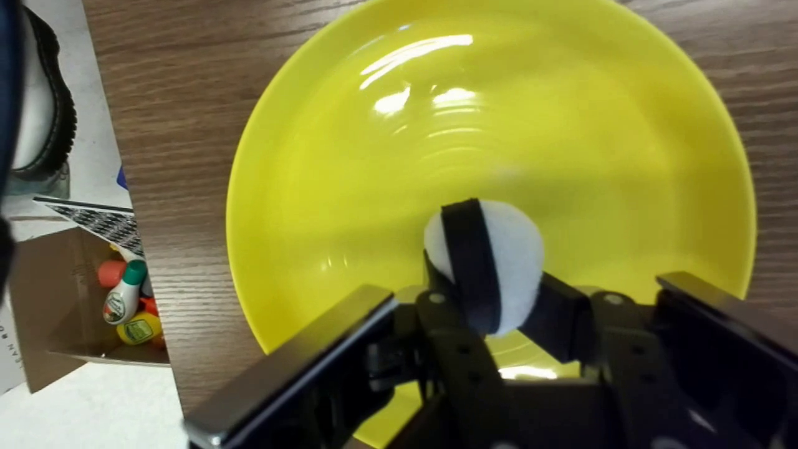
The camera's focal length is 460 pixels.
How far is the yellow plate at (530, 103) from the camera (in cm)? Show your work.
Actual size ≈ 18.3 cm
Edge pixels: (229, 187), (733, 126)
Apparent size = √((733 - 229)² + (187 - 126)²) = 508 px
Depth = focal length × actual size / apparent size = 460 × 18.3 / 508 = 16.6 cm
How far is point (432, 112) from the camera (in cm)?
18.5
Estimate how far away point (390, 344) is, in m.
0.104
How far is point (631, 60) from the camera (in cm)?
15.5
